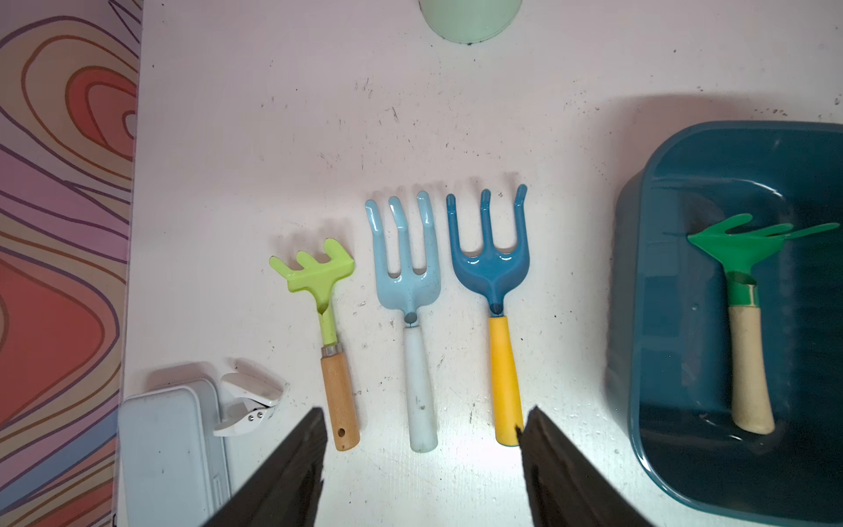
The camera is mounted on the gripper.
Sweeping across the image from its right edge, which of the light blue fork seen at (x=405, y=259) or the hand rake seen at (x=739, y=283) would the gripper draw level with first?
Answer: the hand rake
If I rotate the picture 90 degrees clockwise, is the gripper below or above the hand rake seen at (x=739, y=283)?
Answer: above
